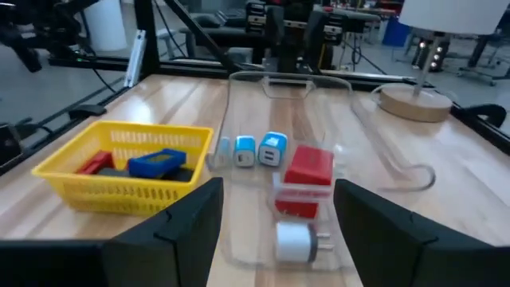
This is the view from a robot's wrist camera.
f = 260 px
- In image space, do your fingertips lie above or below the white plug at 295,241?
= above
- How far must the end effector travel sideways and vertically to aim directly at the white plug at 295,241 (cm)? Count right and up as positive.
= [2.3, -9.7]
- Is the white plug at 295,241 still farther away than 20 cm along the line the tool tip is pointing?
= no
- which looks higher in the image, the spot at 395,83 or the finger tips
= the spot at 395,83
